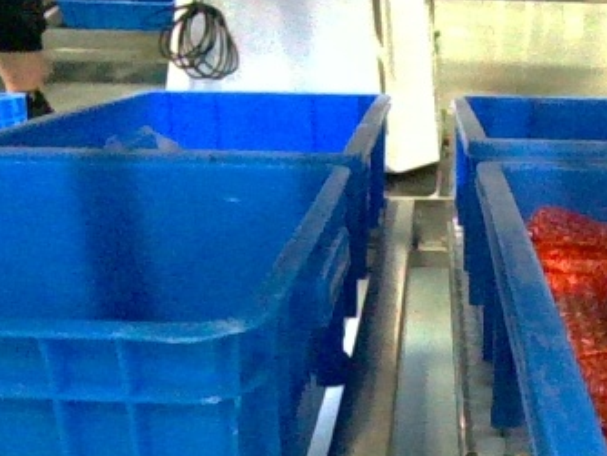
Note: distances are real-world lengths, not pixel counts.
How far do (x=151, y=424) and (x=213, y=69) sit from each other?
3.656ft

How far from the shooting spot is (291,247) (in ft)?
1.198

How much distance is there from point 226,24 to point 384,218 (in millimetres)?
564

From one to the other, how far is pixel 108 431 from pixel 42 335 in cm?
4.6

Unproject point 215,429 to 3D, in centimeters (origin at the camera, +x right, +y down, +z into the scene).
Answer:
(-3.4, 7.9, 28.7)

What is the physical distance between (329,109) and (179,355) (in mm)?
805

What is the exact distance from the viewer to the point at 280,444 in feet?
1.062

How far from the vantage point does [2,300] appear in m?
0.650

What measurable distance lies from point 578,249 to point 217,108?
2.155 ft

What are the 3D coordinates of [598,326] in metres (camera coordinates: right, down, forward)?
(0.188, 0.062, 0.442)

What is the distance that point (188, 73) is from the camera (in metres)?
1.326

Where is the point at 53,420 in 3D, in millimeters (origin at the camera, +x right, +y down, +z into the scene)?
(-95, 75, 292)

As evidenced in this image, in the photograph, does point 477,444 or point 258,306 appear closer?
point 258,306

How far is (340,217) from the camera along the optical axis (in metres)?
0.486

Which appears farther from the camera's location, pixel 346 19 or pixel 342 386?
pixel 346 19

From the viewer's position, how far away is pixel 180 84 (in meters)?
1.415

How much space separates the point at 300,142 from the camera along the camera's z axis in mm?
1060

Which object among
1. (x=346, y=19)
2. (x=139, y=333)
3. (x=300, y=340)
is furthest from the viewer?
(x=346, y=19)

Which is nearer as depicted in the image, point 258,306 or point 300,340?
point 258,306

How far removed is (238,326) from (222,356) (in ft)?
0.044

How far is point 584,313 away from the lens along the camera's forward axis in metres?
0.458

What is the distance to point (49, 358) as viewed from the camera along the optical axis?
28.0 cm

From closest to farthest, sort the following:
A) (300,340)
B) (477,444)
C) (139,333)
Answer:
(139,333), (300,340), (477,444)
